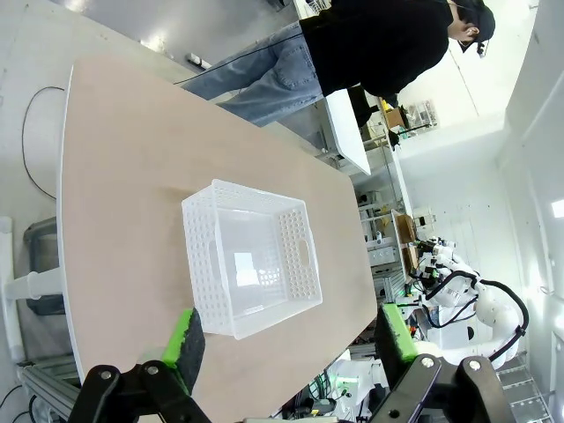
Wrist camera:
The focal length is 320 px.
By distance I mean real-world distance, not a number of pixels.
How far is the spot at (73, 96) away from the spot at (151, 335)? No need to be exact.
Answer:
about 12 inches
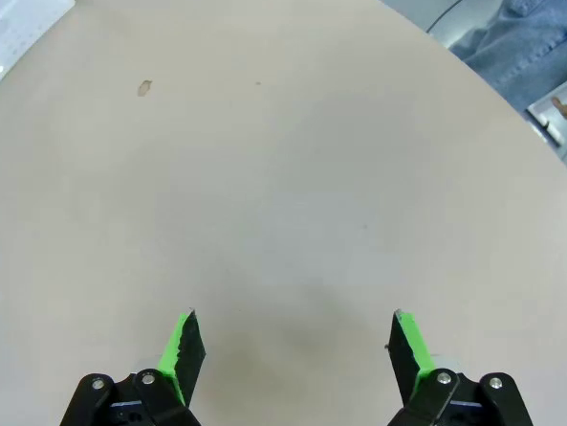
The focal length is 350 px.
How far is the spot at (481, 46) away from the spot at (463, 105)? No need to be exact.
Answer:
about 18 inches
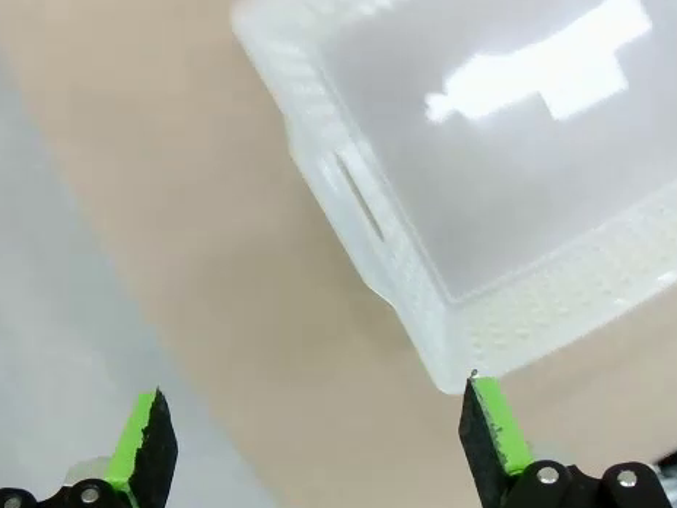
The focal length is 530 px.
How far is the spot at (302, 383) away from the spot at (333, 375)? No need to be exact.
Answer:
about 1 inch
